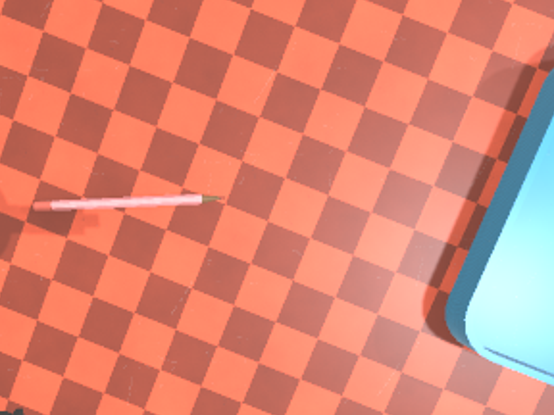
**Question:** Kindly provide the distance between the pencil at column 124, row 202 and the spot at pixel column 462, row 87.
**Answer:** 26.4 cm.

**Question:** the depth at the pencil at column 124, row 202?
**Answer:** 38.8 cm.

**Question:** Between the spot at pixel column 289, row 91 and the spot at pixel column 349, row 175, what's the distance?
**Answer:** 7.7 cm.

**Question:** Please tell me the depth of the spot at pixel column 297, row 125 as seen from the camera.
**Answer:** 40.3 cm.

